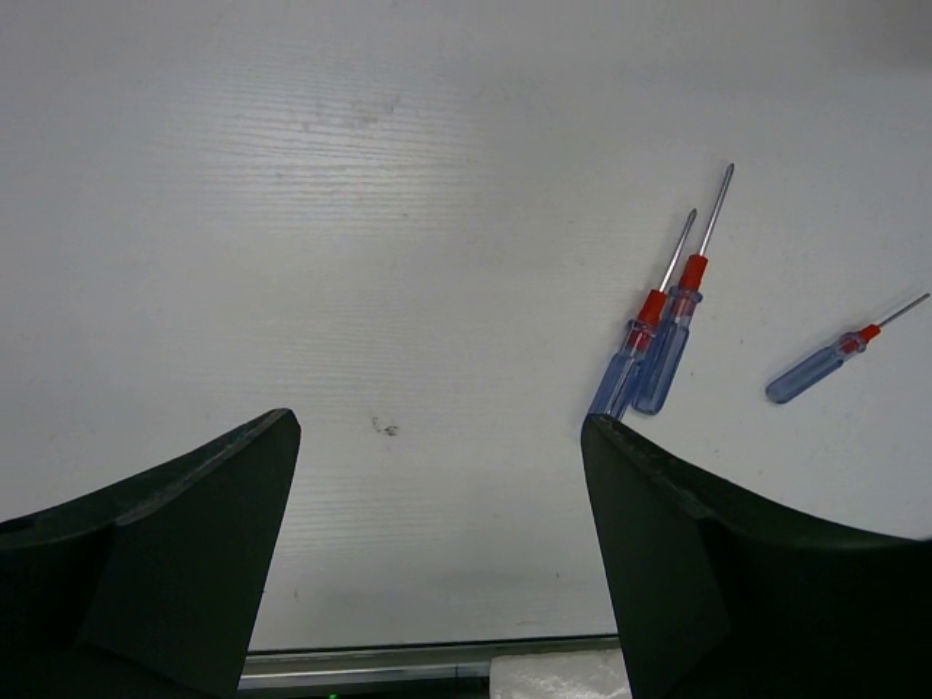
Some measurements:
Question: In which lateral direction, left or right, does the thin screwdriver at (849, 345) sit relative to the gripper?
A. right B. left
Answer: A.

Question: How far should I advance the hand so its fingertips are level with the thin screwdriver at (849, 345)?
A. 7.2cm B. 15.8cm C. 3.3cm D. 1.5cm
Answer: B.

